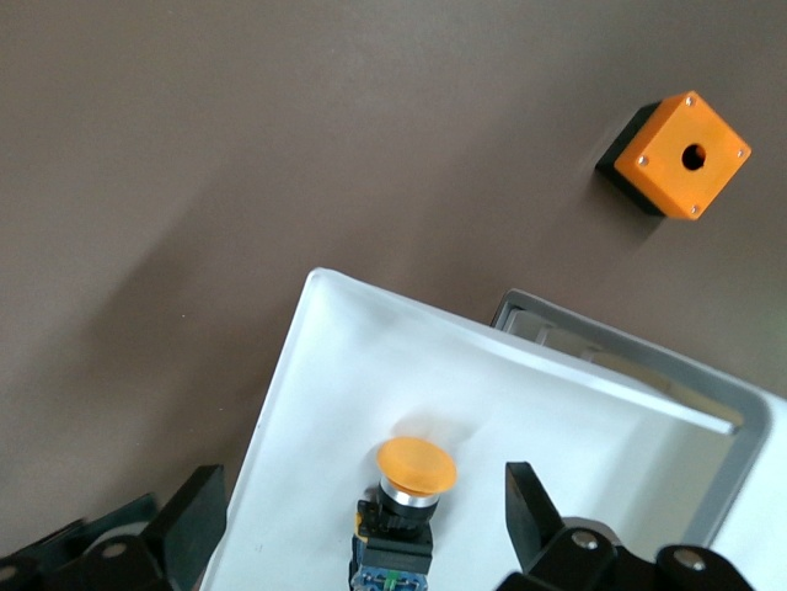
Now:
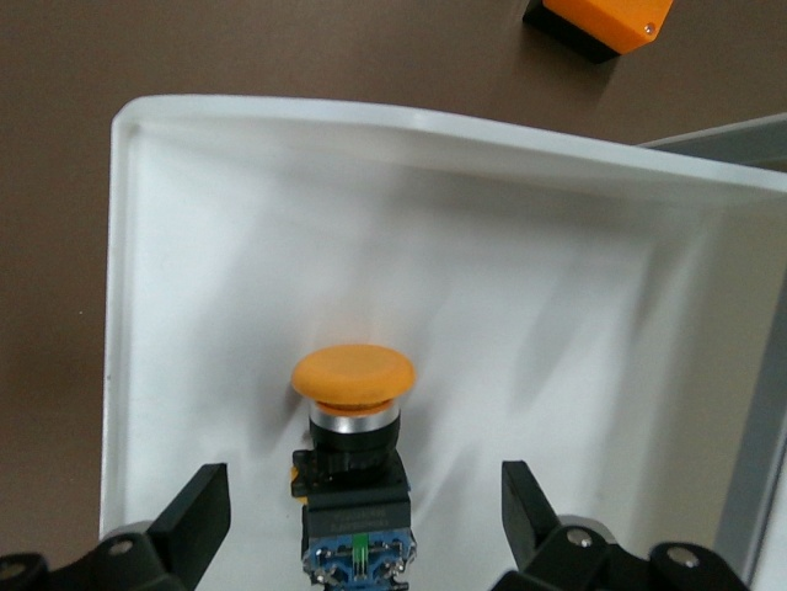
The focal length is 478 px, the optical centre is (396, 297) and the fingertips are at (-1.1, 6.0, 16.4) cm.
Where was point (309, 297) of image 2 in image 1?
[396, 399]
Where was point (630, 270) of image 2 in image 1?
[620, 429]
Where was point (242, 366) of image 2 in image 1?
[344, 431]
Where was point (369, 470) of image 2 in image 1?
[410, 531]
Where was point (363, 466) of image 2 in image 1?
[408, 527]
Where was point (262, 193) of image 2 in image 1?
[384, 331]
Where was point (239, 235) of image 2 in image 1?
[361, 350]
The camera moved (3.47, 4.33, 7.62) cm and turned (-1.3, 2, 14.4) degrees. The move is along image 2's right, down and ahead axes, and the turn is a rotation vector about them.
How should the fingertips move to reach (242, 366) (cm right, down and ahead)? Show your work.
Same point in image 1: (344, 431)
Lens distortion: small
Corrected for the turn = (344, 431) rotated by (1.3, -2, -14.4) degrees = (361, 431)
Disparity in x = 361 - 242 = 119 px
Pixels from centre = 361 - 396 = -35 px
Depth = (focal length * move right - pixels from centre * move ahead) / disparity = (478 * 3.47 - (-35) * 7.62) / 119 = (1658.66 - (-266.7)) / 119 = 1925.36 / 119 = 16.2 cm
Right of the camera = (x - centre x) * depth / focal length = (242 - 396) * 16.2 / 478 = -5.2 cm
Down from the camera = (y - centre y) * depth / focal length = (366 - 297) * 16.2 / 478 = 2.3 cm
Offset = (right, down, depth) - fingertips = (-5.2, 2.3, 16.2) - (-1.1, 6.0, 16.4) = (-4.1, -3.7, -0.2) cm
Between the fingers? no
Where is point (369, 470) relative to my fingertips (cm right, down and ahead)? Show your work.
Same point in image 1: (410, 531)
Lens distortion: small
Corrected for the turn = (410, 531) rotated by (1.3, -2, -14.4) degrees = (449, 509)
Disparity in x = 449 - 369 = 80 px
Pixels from centre = 449 - 396 = 53 px
Depth = (focal length * move right - pixels from centre * move ahead) / disparity = (478 * 3.47 - 53 * 7.62) / 80 = (1658.66 - 403.86) / 80 = 1254.8 / 80 = 15.7 cm
Right of the camera = (x - centre x) * depth / focal length = (369 - 396) * 15.7 / 478 = -0.9 cm
Down from the camera = (y - centre y) * depth / focal length = (470 - 297) * 15.7 / 478 = 5.7 cm
Offset = (right, down, depth) - fingertips = (-0.9, 5.7, 15.7) - (-1.1, 6.0, 16.4) = (0.2, -0.3, -0.7) cm
Between the fingers? yes
